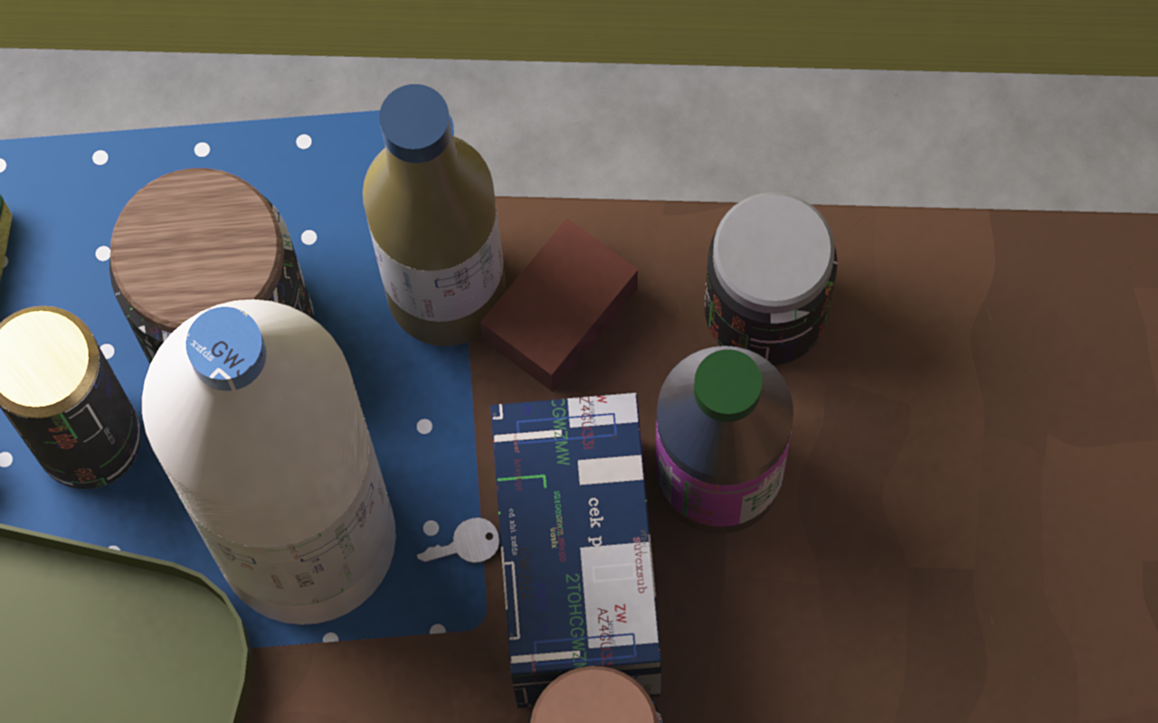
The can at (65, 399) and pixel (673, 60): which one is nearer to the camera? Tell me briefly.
Looks like the can at (65, 399).
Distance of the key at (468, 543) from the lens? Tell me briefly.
The depth is 1.5 m.
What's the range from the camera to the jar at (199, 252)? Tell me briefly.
Looks like 1.4 m.
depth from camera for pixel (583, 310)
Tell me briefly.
I'd say 1.5 m.
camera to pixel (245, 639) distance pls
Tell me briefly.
Around 1.5 m.
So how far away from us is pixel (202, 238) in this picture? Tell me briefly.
Pixel (202, 238) sits about 1.4 m away.
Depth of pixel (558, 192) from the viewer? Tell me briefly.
Estimated at 2.2 m.
